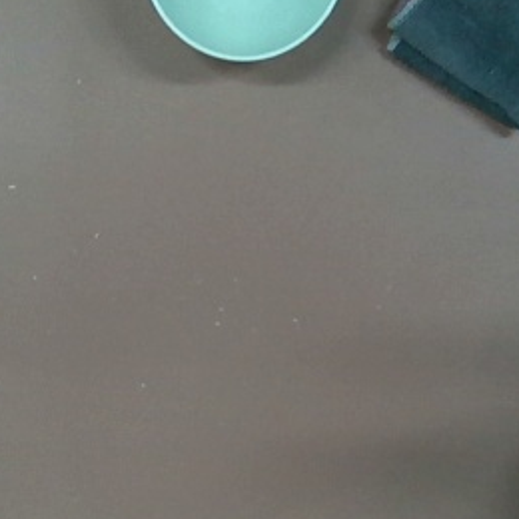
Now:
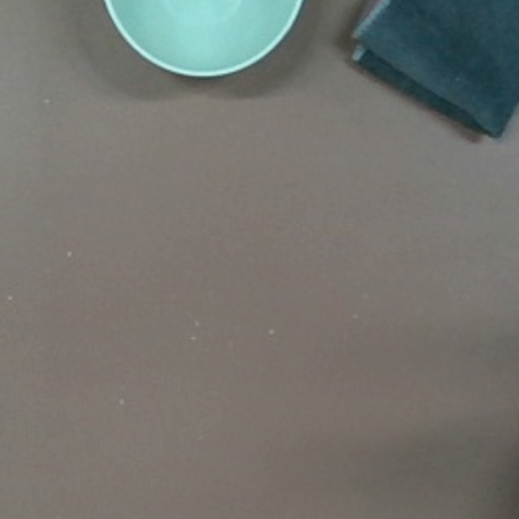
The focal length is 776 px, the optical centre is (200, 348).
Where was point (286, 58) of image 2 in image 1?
[321, 46]
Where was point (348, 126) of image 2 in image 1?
[380, 116]
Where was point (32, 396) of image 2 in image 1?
[54, 376]
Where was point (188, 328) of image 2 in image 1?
[212, 313]
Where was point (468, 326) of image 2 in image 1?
[491, 320]
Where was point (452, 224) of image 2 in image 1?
[479, 218]
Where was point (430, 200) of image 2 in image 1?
[458, 193]
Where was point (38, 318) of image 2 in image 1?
[63, 299]
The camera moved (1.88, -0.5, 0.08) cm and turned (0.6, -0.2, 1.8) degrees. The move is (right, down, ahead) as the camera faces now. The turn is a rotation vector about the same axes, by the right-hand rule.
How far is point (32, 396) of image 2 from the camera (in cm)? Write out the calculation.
In image 1: (54, 376)
Lens distortion: small
With the camera's turn undone = (54, 376) rotated by (-0.6, 0.2, -1.8) degrees = (58, 389)
Parallax in x = 58 - 32 = 26 px
Pixels from centre = 58 - 200 = -142 px
Depth = (focal length * move right - pixels from centre * move ahead) / parallax = (776 * 1.88 - (-142) * 0.08) / 26 = (1458.88 - (-11.36)) / 26 = 1470.24 / 26 = 56.5 cm
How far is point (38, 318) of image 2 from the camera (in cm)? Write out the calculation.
In image 1: (63, 299)
Lens distortion: small
With the camera's turn undone = (63, 299) rotated by (-0.6, 0.2, -1.8) degrees = (65, 311)
Parallax in x = 65 - 38 = 27 px
Pixels from centre = 65 - 200 = -135 px
Depth = (focal length * move right - pixels from centre * move ahead) / parallax = (776 * 1.88 - (-135) * 0.08) / 27 = (1458.88 - (-10.8)) / 27 = 1469.68 / 27 = 54.4 cm
